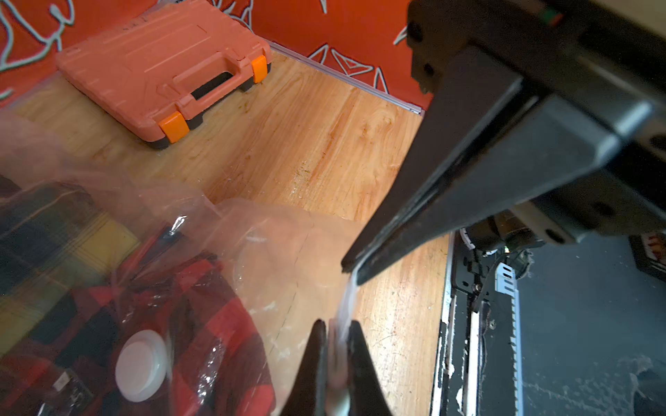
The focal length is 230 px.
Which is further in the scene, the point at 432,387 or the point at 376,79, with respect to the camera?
the point at 376,79

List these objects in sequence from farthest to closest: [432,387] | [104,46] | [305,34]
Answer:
[305,34], [104,46], [432,387]

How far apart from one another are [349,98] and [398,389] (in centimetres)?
48.1

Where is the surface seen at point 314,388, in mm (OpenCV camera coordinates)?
(-6, 48, 65)

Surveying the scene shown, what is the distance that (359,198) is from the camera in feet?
1.327

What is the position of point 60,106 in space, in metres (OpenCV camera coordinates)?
(-0.434, -0.139, 0.365)

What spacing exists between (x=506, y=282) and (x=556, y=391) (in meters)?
0.145

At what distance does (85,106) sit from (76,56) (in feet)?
0.222

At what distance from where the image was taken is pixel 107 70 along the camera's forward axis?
1.123ft

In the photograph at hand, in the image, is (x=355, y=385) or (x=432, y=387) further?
(x=432, y=387)

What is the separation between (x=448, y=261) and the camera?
0.387 meters

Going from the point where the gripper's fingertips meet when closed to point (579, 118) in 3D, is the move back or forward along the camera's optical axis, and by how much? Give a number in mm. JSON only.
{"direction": "back", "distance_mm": 34}

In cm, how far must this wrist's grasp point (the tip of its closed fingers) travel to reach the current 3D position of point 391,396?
27.7

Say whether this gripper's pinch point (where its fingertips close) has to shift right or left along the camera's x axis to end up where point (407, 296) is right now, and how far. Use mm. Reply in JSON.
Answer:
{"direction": "right", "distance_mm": 107}

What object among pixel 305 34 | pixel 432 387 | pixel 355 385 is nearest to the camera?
pixel 355 385

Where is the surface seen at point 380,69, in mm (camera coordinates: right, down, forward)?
(108, -302, 570)

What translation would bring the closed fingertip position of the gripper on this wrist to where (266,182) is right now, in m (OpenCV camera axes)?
(-0.114, -0.080, 0.287)

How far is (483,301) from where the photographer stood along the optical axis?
36.8cm

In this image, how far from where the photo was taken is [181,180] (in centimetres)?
35.4

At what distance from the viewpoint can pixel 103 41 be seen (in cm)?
36.4

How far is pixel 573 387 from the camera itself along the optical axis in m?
0.341

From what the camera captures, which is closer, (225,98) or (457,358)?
(457,358)

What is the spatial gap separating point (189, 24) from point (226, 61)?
94 mm

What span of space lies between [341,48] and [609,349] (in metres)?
0.736

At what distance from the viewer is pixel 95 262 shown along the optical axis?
0.835 ft

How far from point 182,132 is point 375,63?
1.453ft

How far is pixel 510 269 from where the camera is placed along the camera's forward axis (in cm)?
40.2
